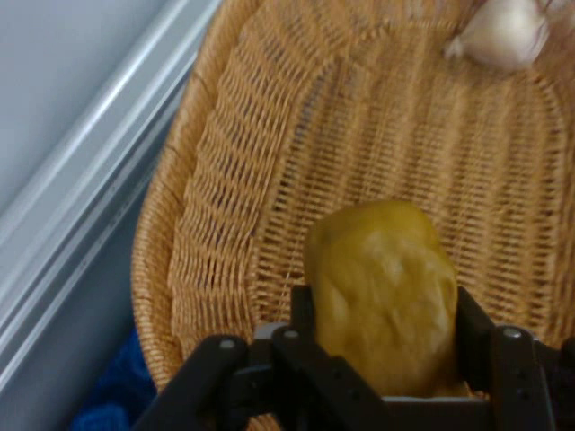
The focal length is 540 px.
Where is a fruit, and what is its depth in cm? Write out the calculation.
Pixel: (382, 287)
Edges: (314, 308), (458, 294)
Size in the image = √((458 − 314)² + (308 − 294)²) = 145 px
True size ≈ 4.2 cm
Distance = focal length × true size / size in the image = 540 × 4.2 / 145 = 15.6 cm
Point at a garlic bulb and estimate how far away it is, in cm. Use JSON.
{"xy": [502, 35], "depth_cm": 32.9}
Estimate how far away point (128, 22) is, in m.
0.468
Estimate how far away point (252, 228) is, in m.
0.327
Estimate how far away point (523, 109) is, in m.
0.344
